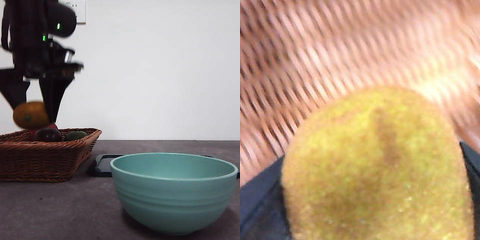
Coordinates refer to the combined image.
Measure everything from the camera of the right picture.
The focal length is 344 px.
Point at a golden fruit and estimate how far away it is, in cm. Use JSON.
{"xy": [377, 172], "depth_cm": 8.1}
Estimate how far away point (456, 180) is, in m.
0.088
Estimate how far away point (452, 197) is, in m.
0.085
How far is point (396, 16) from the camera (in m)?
0.194
